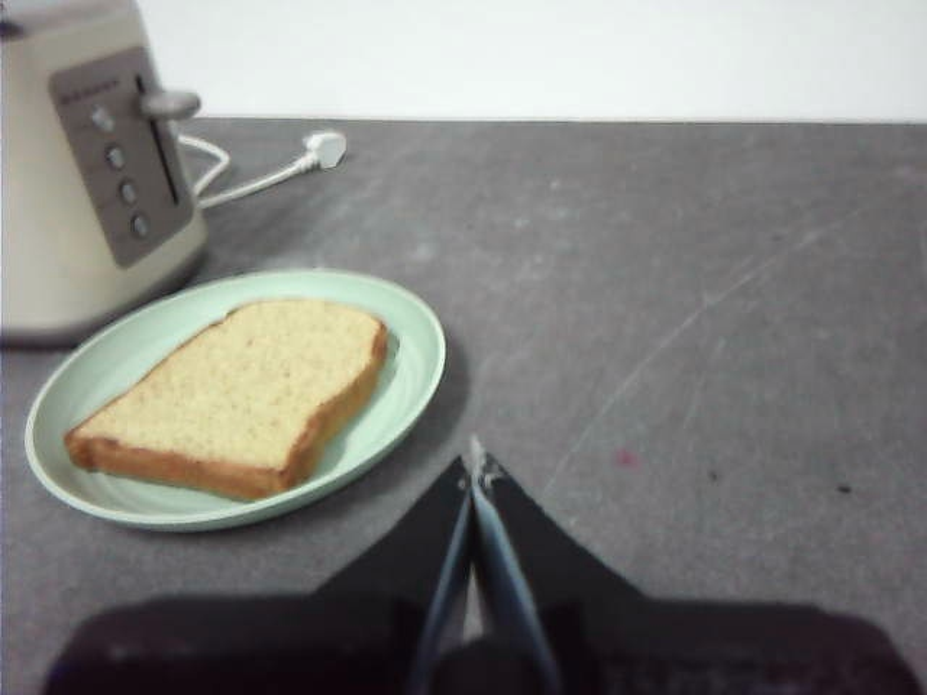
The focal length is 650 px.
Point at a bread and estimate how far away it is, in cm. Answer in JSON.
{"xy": [233, 419], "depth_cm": 29.9}
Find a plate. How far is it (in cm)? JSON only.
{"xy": [126, 348], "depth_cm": 36.1}
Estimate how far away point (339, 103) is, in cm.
76.7
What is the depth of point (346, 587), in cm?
8.1
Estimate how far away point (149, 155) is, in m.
0.390
